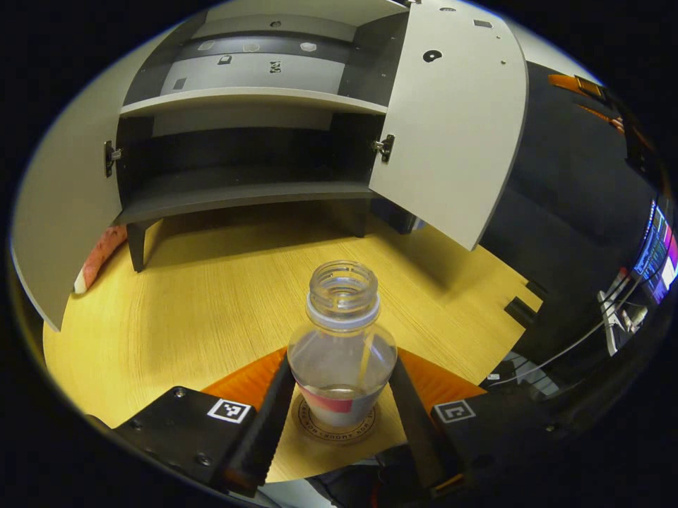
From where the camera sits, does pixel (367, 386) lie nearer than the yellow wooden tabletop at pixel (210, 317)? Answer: Yes.
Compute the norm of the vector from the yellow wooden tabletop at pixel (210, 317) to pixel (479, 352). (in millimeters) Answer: About 379 mm.
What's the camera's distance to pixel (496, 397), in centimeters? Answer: About 6.0 cm from the camera.
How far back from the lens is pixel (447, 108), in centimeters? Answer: The camera is 22.8 cm from pixel (447, 108).
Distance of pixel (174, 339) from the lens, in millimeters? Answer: Roughly 209 mm from the viewpoint.
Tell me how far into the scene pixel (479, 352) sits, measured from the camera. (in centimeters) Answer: Approximately 25.2 cm.
